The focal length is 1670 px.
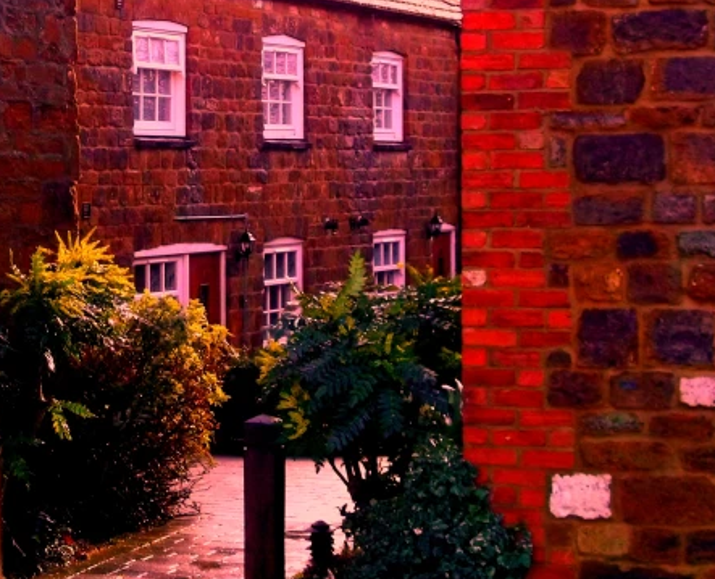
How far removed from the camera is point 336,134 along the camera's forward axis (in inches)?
847

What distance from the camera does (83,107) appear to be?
16544 millimetres

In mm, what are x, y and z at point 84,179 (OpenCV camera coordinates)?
(-2711, -1092, 16540)

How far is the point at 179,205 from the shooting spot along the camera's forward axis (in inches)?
715

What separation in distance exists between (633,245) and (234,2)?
12250 millimetres

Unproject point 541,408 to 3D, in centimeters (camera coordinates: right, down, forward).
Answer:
(84, 55, 773)

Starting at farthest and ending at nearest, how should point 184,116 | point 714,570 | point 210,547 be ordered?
1. point 184,116
2. point 210,547
3. point 714,570

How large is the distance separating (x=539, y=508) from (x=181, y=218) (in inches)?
430

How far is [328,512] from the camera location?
12.7m

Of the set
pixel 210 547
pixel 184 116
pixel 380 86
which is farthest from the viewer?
pixel 380 86

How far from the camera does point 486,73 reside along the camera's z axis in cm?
780

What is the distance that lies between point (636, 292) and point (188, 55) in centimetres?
1145

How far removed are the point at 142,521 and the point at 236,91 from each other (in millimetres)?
8389

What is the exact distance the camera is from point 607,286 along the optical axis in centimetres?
766

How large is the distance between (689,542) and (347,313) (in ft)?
7.73

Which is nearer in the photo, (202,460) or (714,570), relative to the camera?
(714,570)

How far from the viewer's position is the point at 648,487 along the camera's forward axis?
7.61 metres

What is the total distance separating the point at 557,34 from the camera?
7.71 metres

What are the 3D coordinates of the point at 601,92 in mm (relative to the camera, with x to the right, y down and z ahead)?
(1106, -895, 7671)

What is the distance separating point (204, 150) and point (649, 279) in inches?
453

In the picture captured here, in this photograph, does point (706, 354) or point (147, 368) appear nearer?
point (706, 354)

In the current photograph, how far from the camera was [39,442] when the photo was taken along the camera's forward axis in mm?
10715
